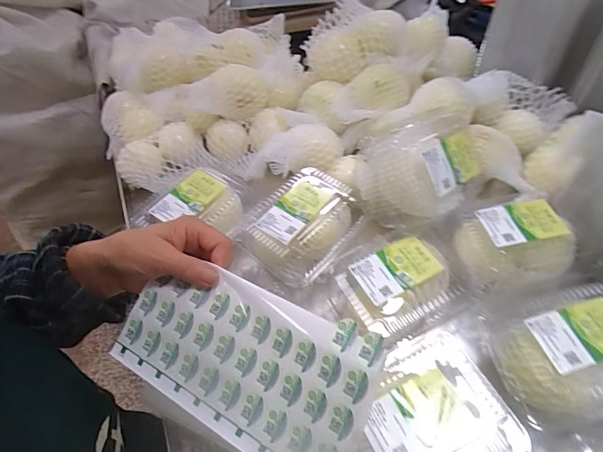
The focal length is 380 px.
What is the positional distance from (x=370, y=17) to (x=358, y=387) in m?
0.620

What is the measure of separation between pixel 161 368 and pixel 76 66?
0.879 meters

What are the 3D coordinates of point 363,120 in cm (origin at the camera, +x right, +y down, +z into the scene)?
(10.7, -18.2, 66.0)

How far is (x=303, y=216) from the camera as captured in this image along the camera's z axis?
1.692ft

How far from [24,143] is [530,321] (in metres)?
1.050

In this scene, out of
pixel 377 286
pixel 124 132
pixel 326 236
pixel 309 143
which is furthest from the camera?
pixel 124 132

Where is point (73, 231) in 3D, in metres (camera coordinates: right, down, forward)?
(-0.219, 0.005, 0.365)

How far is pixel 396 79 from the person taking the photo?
2.103 ft

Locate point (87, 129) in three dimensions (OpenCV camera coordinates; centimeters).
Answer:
(-52.7, -23.9, 94.1)

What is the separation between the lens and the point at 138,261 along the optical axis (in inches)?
12.52

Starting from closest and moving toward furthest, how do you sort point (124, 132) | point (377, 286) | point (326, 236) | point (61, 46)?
point (377, 286)
point (326, 236)
point (124, 132)
point (61, 46)

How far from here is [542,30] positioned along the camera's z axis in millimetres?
617

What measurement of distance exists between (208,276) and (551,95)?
60.7 centimetres

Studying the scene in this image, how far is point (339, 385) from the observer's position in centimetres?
26.6

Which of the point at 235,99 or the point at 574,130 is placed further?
the point at 235,99

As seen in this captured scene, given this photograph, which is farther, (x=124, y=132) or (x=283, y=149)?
(x=124, y=132)

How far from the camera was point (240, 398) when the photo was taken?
29.0cm

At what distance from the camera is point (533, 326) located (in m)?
0.412

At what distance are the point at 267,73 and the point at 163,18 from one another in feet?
1.329

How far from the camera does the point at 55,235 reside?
1.113 ft

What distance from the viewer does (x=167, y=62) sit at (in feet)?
2.354

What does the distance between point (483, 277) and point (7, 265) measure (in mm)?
534

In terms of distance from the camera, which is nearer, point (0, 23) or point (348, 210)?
point (348, 210)
